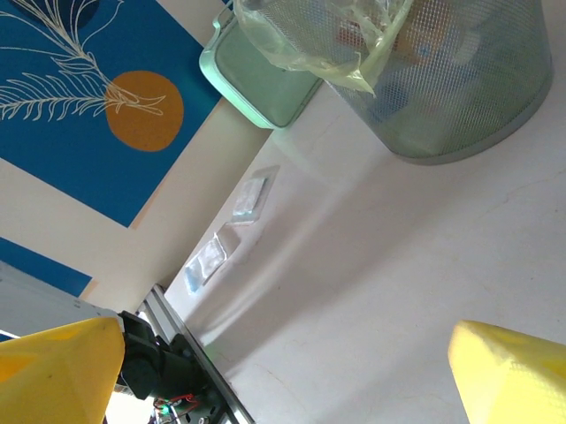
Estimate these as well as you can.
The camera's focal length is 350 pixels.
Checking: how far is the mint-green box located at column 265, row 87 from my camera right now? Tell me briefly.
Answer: Somewhere near 70.8 cm.
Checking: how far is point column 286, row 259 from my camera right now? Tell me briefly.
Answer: Somewhere near 53.6 cm.
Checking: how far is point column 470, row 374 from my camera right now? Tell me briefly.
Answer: Somewhere near 8.6 cm.
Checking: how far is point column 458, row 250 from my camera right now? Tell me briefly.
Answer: Somewhere near 35.9 cm.
